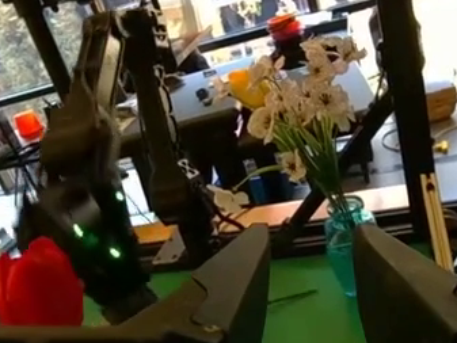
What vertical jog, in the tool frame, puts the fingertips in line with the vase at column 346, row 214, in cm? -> Move 18.1 centimetres down.
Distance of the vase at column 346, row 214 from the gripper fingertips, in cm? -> 44.8 centimetres, roughly.
